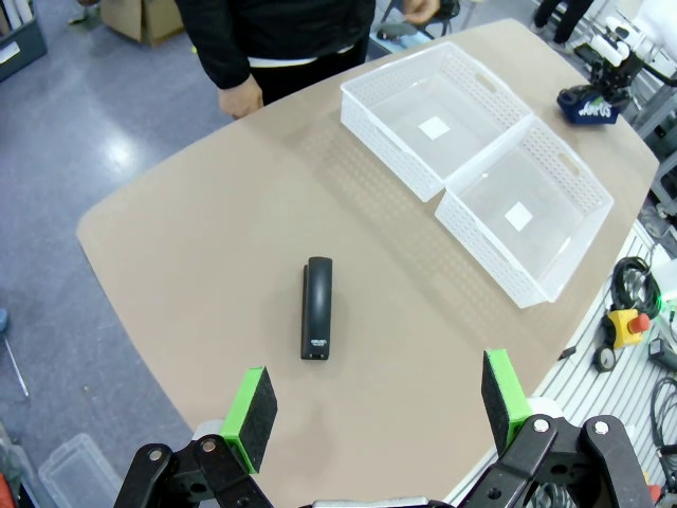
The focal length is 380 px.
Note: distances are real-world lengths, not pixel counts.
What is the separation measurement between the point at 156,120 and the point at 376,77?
4.845ft

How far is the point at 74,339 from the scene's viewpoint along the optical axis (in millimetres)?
1191

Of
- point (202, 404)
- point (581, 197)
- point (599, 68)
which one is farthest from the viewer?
point (599, 68)

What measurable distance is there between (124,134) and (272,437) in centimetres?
170.9

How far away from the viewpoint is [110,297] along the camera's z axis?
42.8 centimetres

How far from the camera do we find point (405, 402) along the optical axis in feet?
1.460

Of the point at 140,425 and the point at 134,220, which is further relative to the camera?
the point at 140,425

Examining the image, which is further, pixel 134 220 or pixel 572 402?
pixel 572 402

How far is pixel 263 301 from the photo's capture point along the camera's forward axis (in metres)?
0.465

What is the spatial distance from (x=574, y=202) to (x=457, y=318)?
1.175ft

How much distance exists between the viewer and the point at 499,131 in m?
0.656

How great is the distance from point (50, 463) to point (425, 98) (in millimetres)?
1643

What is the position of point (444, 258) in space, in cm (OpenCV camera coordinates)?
(15.1, -0.2, 53.2)

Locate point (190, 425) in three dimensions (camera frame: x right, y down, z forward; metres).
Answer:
(-0.170, 0.191, 0.391)

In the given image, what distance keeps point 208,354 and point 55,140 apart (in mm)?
1821

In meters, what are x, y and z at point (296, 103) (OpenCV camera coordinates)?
(-0.070, -0.259, 0.597)

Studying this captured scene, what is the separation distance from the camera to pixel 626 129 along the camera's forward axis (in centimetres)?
79.1

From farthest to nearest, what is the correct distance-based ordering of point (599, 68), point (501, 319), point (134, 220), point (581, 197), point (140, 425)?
point (140, 425), point (599, 68), point (581, 197), point (501, 319), point (134, 220)

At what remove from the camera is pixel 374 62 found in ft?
2.207

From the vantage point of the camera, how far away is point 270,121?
0.573 metres

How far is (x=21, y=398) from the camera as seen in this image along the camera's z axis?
3.431ft

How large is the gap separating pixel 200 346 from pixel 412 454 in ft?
0.940
